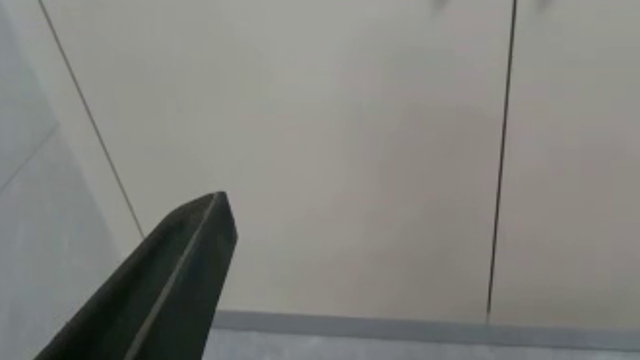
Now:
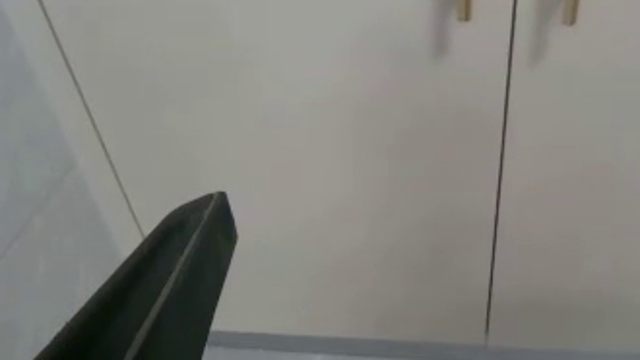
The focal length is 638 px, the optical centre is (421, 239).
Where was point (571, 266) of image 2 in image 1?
[577, 238]
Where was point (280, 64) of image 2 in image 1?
[271, 17]
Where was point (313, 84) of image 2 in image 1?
[306, 39]
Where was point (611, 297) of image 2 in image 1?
[619, 272]
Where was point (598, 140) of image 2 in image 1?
[607, 100]
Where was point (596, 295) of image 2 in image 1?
[603, 270]
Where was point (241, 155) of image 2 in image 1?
[232, 118]
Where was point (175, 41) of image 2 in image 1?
out of view
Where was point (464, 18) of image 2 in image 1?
out of view
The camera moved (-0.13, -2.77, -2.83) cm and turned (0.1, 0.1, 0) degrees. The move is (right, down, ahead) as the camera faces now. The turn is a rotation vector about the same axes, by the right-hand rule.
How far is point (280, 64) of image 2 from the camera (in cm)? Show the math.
Same point in image 1: (271, 17)
Lens distortion: small
Corrected for the turn = (271, 17) rotated by (-0.1, -0.1, 0) degrees = (270, 18)
Parallax in y = 18 - 64 = -46 px
Pixels from centre = 18 - 239 = -221 px
Depth = (focal length * move down - pixels from centre * move ahead) / parallax = (638 * (-2.77) - (-221) * (-2.83)) / (-46) = (-1767.26 - 625.43) / (-46) = -2392.69 / (-46) = 52.0 cm
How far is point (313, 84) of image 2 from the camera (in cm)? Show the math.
Same point in image 1: (306, 39)
Lens distortion: small
Corrected for the turn = (306, 39) rotated by (-0.1, -0.1, 0) degrees = (305, 40)
Parallax in y = 40 - 84 = -44 px
Pixels from centre = 40 - 239 = -199 px
Depth = (focal length * move down - pixels from centre * move ahead) / parallax = (638 * (-2.77) - (-199) * (-2.83)) / (-44) = (-1767.26 - 563.17) / (-44) = -2330.43 / (-44) = 53.0 cm
